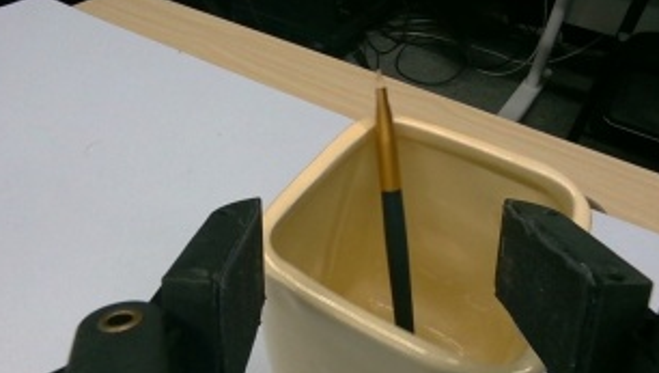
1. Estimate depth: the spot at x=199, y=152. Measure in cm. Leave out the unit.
32.3
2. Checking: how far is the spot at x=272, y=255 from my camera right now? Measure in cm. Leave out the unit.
11.4
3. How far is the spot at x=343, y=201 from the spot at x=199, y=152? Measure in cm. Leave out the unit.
18.0
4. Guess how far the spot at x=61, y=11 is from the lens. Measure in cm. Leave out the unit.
47.2
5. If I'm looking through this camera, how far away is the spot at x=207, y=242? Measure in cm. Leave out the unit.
8.1
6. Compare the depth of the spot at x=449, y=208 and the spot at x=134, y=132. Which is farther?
spot at x=134, y=132
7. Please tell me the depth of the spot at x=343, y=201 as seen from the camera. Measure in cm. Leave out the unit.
17.2
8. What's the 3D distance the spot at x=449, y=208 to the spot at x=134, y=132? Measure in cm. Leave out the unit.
24.9
